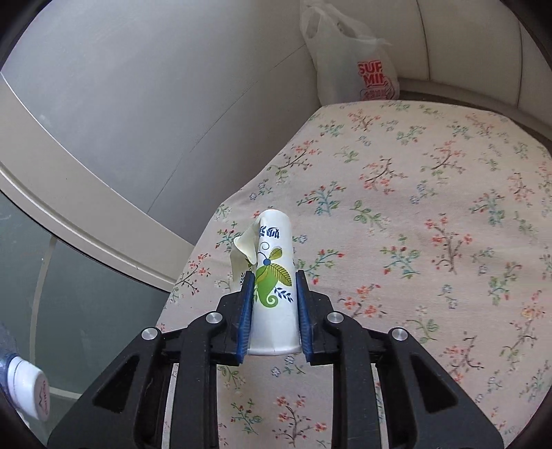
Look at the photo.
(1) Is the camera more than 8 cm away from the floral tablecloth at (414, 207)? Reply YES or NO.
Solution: YES.
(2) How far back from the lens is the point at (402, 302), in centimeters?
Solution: 15.2 cm.
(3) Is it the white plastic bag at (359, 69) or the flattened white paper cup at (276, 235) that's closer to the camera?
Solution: The flattened white paper cup.
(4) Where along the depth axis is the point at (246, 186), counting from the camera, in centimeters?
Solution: 30.1 cm.
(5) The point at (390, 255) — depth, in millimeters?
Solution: 177 mm.
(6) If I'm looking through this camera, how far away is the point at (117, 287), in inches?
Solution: 8.8 in.
